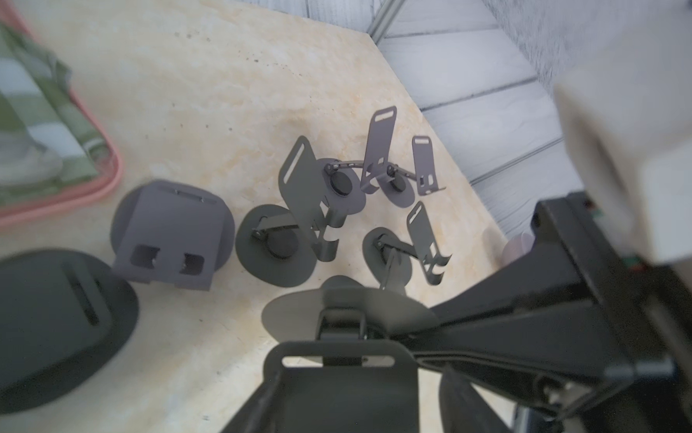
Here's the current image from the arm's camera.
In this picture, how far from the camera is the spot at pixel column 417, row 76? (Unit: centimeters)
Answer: 65.1
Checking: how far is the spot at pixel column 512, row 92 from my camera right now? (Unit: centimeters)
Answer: 55.6
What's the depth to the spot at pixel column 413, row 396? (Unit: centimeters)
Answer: 7.8
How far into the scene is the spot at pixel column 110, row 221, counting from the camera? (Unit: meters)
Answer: 0.199
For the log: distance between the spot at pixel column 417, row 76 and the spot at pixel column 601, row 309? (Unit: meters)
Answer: 0.678
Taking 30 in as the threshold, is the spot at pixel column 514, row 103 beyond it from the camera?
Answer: no
